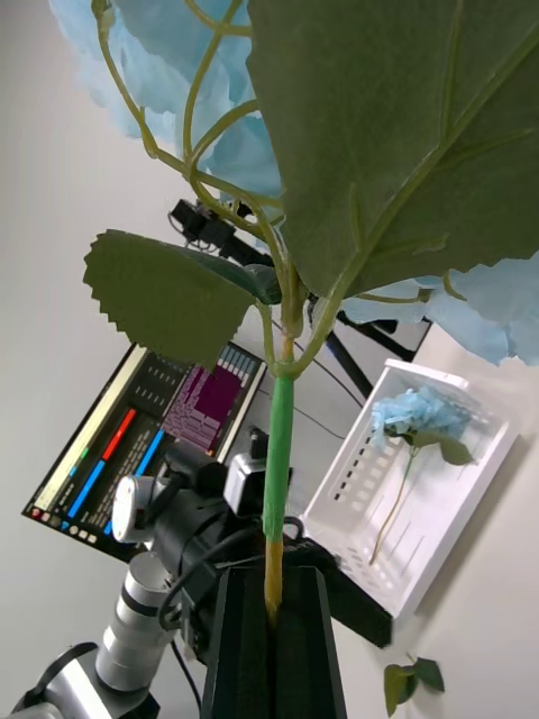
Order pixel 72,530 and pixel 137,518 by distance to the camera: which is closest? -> Pixel 137,518 is nearer.
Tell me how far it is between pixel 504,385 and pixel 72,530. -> That's roughly 63.8 inches.
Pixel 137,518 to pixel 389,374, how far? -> 22.2 inches or so.
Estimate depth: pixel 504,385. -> That's 27.5 inches.
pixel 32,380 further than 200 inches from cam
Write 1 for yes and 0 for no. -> 0
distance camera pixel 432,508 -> 27.4 inches.
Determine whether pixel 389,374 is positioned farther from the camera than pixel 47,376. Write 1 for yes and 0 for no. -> 0
